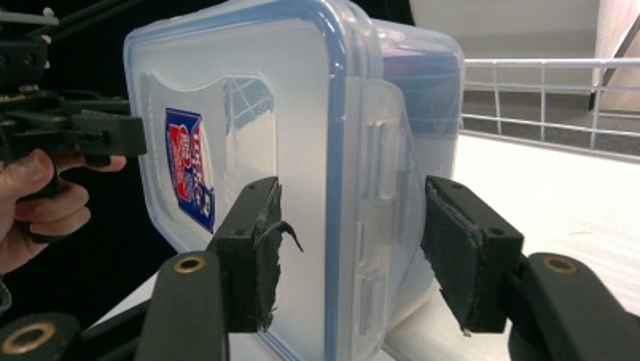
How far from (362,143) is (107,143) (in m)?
0.19

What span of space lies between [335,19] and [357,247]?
0.06 m

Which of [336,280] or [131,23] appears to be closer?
[336,280]

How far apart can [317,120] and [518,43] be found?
167.3 cm

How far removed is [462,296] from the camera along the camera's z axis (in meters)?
0.08

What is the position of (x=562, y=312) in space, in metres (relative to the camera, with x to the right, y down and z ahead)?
(0.038, 0.020, 0.053)

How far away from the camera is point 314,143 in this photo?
0.09 meters

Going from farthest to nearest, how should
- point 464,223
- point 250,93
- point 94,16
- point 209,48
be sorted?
point 94,16 > point 209,48 > point 250,93 > point 464,223

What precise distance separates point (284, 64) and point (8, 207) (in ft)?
0.81

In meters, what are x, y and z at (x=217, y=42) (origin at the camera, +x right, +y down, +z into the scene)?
(-0.039, -0.053, 0.134)

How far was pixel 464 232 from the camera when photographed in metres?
0.07

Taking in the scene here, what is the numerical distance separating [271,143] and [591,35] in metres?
1.62

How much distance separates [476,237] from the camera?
0.235 ft

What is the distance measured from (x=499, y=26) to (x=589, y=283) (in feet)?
5.51

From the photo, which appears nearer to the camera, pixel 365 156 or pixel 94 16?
pixel 365 156

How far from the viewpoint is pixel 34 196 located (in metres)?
0.25

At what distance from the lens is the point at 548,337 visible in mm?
53

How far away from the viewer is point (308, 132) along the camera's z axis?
0.09m

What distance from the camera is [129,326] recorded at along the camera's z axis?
61mm

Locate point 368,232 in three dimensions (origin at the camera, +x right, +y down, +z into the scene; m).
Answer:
(0.013, 0.014, 0.092)

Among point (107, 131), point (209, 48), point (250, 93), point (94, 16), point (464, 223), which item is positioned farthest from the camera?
point (94, 16)

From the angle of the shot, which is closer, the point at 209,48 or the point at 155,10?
the point at 209,48

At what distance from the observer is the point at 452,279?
81mm
